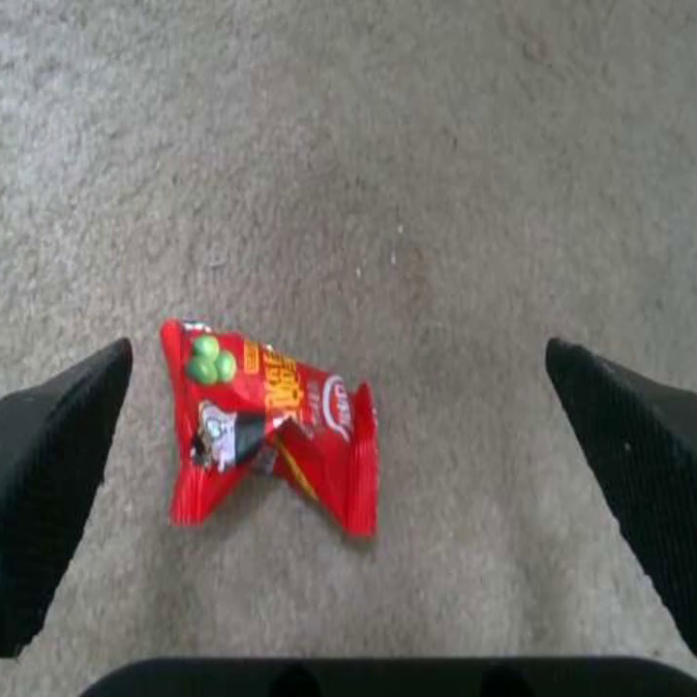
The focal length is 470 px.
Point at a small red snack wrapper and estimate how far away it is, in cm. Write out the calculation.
Location: (256, 409)
Edge pixels: (176, 422), (376, 434)
Size in pixels = √((376 - 176)² + (434 - 422)²) = 200 px
True size ≈ 6.3 cm
Depth = focal length × true size / size in pixels = 470 × 6.3 / 200 = 14.8 cm
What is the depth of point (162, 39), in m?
0.183
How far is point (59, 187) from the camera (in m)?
0.171
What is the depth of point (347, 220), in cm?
17.8
